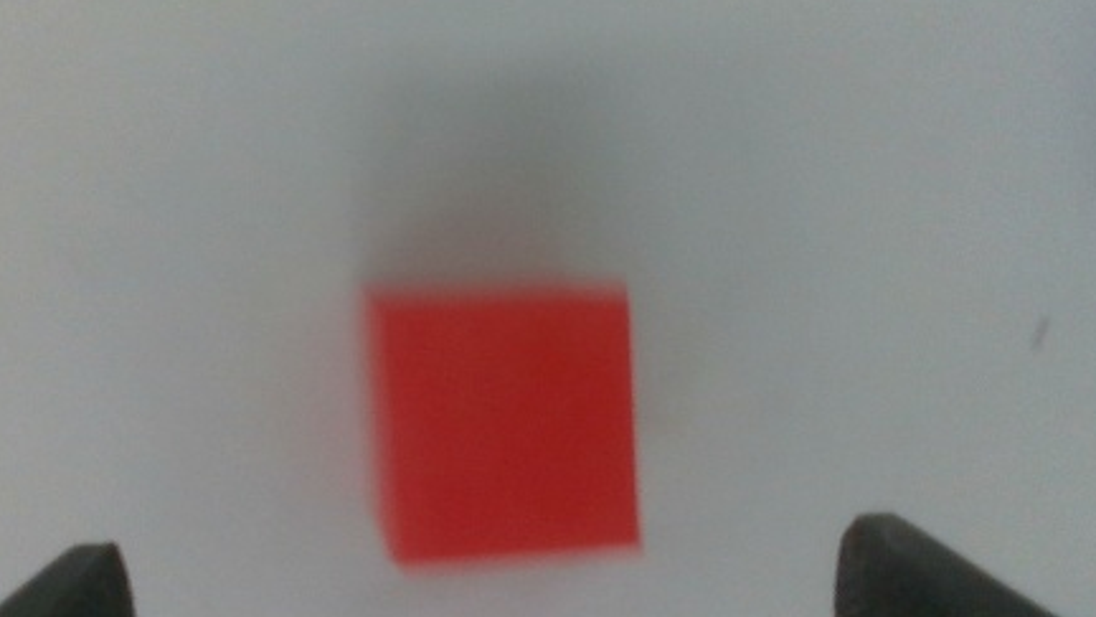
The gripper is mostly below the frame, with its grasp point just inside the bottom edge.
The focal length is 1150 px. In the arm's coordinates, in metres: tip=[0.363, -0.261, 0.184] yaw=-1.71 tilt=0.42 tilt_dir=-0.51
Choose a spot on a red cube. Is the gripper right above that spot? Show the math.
Red cube: at (501, 361)
Going straight down, the gripper lands at: (414, 490)
Offset right in the picture ≈ 0.016 m
Offset up in the picture ≈ 0.023 m
Picture right, in the arm's axes = (cos(yaw), sin(yaw)) = (cos(-1.71), sin(-1.71)) = (-0.139, -0.990)
Picture up, in the arm's axes = (-sin(yaw), cos(yaw)) = (0.990, -0.139)
Move = offset right × picture right + offset up × picture up = 0.016 × (-0.139, -0.990) + 0.023 × (0.990, -0.139) = (0.021, -0.019) m
Target = tip + move = (0.363, -0.261) + (0.021, -0.019) = (0.384, -0.280) m
Distance to move = √(0.021² + (-0.019)²) = 0.028 m
Lined up (within 0.02 m)? 0.028 ≥ 0.02, so no
